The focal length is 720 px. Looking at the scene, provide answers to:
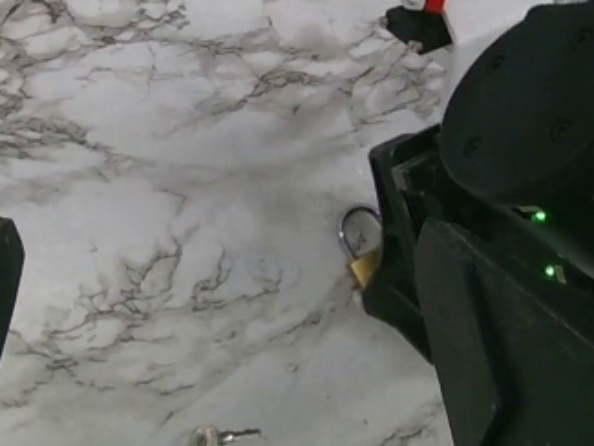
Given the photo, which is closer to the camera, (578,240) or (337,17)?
(578,240)

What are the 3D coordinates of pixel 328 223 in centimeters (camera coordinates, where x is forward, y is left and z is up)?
(40.4, -1.7, 0.0)

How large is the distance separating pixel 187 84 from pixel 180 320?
0.129m

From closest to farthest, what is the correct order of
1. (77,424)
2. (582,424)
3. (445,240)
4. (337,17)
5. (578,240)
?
(582,424) < (445,240) < (578,240) < (77,424) < (337,17)

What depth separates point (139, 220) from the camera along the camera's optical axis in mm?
373

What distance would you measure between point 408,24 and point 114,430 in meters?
0.233

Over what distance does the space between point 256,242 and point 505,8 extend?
0.597 ft

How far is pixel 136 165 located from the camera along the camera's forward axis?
37.8cm

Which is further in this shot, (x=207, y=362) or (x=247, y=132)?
(x=247, y=132)

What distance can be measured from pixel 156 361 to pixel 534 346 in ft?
0.949

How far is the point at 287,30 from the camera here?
0.419 meters

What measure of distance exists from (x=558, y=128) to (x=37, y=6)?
306 mm

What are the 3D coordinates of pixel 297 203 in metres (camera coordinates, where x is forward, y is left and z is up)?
(0.400, 0.000, 0.011)

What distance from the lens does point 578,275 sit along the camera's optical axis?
0.744 ft

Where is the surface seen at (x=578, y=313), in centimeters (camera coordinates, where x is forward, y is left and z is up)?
(9.8, -3.7, -1.2)

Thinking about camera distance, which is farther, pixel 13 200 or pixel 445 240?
pixel 13 200

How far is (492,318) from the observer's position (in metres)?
0.113

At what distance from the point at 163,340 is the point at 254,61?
0.541 feet

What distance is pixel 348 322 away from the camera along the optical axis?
396 millimetres

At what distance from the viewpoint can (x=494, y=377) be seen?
0.113 m

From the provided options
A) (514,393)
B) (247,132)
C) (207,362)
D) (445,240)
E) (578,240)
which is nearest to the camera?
(514,393)

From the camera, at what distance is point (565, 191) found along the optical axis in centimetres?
17.5

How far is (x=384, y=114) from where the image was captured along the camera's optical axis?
0.427 meters
